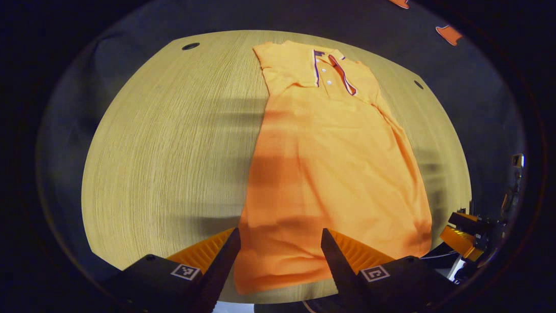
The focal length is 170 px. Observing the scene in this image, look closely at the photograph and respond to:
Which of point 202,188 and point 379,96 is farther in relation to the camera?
point 379,96

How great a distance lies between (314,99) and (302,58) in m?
0.15

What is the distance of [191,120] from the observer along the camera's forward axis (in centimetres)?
22.3

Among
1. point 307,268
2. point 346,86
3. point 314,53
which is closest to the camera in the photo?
point 307,268

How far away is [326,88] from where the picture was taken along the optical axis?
280 mm

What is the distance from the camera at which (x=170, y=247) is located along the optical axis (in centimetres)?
14.5

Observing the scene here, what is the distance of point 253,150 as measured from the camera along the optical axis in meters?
0.21

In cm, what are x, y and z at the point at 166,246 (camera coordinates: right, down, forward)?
(-14.9, 13.1, 14.4)

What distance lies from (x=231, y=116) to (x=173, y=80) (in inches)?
7.78

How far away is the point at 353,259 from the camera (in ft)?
0.26

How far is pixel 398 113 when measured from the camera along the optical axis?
29.2 cm

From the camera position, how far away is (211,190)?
0.18m

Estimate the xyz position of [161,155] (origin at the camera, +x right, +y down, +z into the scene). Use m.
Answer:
(-0.170, -0.004, 0.194)

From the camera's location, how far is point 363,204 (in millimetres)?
195

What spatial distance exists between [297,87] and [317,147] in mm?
138

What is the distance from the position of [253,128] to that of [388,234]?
0.899 feet

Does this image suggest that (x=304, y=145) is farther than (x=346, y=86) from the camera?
No

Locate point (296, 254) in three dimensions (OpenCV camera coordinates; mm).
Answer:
(22, 132, 161)

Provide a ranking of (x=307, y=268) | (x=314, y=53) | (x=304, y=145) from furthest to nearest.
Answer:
(x=314, y=53) → (x=304, y=145) → (x=307, y=268)

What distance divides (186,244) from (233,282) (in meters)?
0.08

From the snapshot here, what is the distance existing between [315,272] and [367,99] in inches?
13.89

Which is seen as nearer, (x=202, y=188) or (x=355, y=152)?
(x=202, y=188)

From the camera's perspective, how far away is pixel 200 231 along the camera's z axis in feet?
0.53
